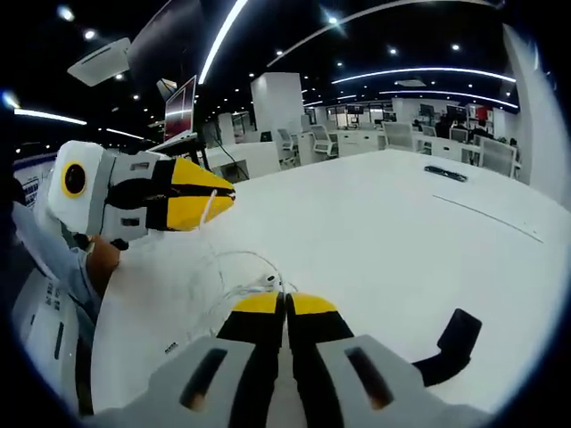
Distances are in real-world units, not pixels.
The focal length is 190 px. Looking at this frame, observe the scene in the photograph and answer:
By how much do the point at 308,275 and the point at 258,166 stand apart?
1.970 metres

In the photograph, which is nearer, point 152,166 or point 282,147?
point 152,166

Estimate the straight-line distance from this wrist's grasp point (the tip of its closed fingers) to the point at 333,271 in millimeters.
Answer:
63

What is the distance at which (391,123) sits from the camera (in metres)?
1.871

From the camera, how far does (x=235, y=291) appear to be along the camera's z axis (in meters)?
0.169

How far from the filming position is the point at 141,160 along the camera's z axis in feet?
0.387

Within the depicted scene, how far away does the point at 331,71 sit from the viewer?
4120 mm

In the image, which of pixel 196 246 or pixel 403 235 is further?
pixel 196 246

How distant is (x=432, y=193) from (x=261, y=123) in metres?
4.749

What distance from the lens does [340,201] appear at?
327mm

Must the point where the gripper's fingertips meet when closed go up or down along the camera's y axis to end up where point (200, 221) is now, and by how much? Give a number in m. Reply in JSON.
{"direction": "up", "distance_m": 0.048}

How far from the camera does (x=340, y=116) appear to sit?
4979 mm

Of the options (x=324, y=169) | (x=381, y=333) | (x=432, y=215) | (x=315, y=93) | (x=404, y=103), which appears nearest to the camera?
(x=381, y=333)

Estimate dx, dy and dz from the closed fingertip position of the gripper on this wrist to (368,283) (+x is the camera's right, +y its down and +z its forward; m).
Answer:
(0.066, 0.011, 0.026)

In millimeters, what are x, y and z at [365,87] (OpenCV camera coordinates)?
(2542, -3941, 4603)

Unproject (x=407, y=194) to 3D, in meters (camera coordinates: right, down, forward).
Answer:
(0.244, -0.036, 0.319)

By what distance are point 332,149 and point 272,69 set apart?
298.5 cm

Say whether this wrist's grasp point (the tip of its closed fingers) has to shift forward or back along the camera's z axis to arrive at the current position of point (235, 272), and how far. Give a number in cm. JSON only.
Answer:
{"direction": "forward", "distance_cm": 6.7}

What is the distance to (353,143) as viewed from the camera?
257.5cm

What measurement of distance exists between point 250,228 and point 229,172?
7.534ft

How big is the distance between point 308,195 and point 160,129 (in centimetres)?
611.7

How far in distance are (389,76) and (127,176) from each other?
20.207ft

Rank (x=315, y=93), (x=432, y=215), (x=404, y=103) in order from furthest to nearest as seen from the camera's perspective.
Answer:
(x=315, y=93)
(x=404, y=103)
(x=432, y=215)

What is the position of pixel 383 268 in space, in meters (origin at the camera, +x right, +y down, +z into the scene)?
(0.099, 0.057, 0.166)

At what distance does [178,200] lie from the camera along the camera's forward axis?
0.129 m

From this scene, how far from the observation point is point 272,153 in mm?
2088

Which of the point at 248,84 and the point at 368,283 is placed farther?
the point at 248,84
